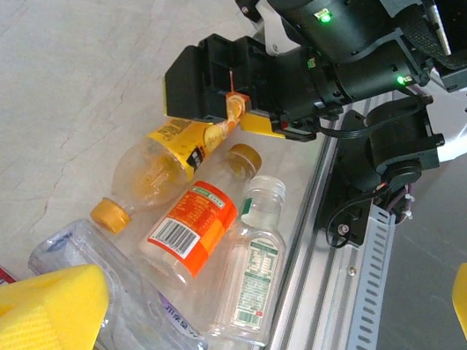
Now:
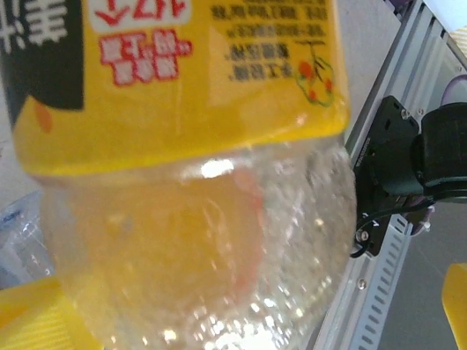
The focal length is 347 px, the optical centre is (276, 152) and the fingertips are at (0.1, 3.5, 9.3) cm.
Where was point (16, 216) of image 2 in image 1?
[69, 236]
